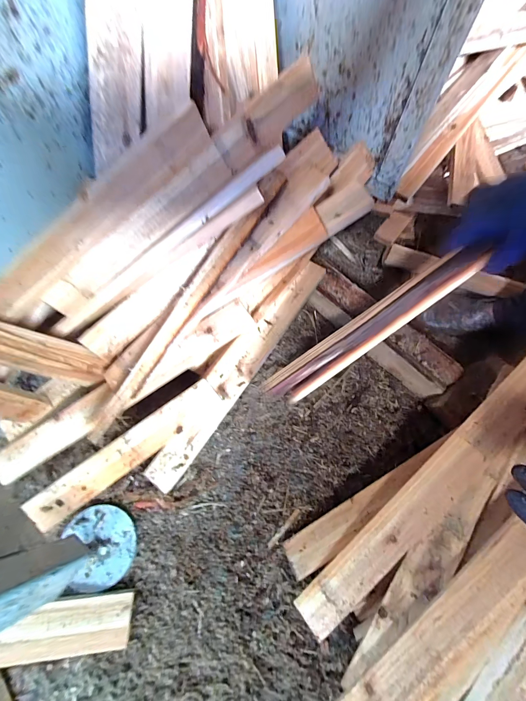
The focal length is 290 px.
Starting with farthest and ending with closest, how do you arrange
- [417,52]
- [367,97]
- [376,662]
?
[367,97], [417,52], [376,662]

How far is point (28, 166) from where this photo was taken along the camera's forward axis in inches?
14.21

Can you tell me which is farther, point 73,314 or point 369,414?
point 369,414

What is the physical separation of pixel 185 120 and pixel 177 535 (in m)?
0.581

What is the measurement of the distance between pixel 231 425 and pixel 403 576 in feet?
1.076

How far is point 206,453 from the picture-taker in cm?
50.5

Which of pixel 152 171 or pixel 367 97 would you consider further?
pixel 367 97

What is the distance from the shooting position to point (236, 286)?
0.461 metres

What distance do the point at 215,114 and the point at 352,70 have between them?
0.244m

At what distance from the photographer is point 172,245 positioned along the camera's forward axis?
41.0 centimetres

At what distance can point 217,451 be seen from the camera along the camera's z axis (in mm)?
507

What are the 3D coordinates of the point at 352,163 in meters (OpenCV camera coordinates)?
(0.157, -0.328, 0.503)

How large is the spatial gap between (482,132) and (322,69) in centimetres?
39.7

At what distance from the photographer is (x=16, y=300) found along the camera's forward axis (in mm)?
368

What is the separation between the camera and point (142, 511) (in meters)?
0.461

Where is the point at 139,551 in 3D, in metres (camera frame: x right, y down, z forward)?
(-0.190, 0.311, 0.443)

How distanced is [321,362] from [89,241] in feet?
1.192

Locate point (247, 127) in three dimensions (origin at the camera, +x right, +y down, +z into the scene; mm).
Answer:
(-21, -306, 394)

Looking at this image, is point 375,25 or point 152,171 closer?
point 152,171

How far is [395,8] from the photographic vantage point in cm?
38.0

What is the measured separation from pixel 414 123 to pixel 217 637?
817mm

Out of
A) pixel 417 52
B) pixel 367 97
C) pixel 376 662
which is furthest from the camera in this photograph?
pixel 367 97

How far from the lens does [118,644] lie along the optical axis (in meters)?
0.387
